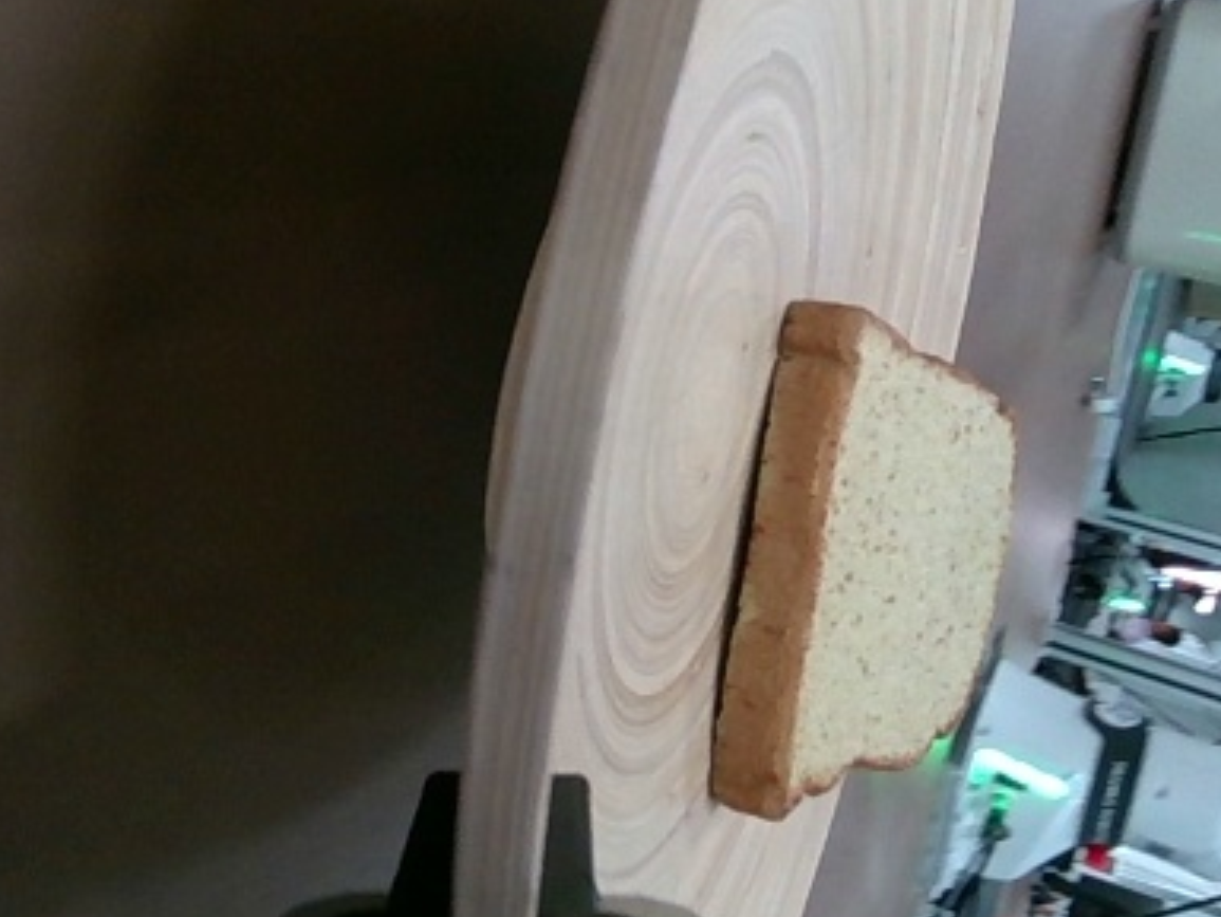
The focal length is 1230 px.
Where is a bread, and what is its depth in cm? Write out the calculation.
Location: (880, 518)
Edges: (836, 781), (909, 346)
Size in the image = sqrt((909 - 836)^2 + (781 - 346)^2) = 441 px
Actual size: about 9.3 cm
Distance = focal length * actual size / size in the image = 1230 * 9.3 / 441 = 25.9 cm
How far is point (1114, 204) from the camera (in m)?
1.167
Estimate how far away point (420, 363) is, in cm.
21.2
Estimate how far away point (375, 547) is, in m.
0.213
